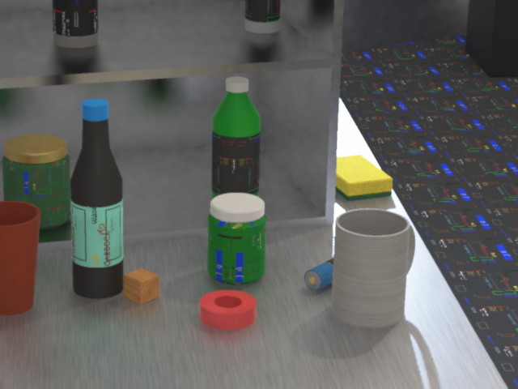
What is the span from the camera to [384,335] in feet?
5.492

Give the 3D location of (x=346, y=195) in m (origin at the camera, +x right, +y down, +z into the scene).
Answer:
(0.120, 0.002, 2.061)

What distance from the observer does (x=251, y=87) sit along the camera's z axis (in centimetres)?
221.2

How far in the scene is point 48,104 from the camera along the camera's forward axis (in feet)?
6.990

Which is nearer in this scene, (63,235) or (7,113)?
(63,235)

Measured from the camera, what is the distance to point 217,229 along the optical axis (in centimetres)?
176.8

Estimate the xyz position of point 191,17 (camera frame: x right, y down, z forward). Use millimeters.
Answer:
(-94, -246, 2067)

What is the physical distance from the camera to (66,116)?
2.145 metres

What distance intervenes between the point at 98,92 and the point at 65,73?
0.345 m

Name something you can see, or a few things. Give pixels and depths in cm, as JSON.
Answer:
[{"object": "bottle", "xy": [96, 209], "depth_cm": 170.5}, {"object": "jar", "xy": [39, 176], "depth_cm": 187.1}]

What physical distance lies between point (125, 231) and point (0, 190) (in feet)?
0.739

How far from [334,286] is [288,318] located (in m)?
0.065

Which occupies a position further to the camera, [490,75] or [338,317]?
[490,75]

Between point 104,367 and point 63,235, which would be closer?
point 104,367

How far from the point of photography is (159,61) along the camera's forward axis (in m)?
1.856

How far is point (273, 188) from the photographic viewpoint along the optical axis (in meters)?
2.062

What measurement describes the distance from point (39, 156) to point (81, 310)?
246 millimetres

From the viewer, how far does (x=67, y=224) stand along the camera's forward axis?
192.2cm
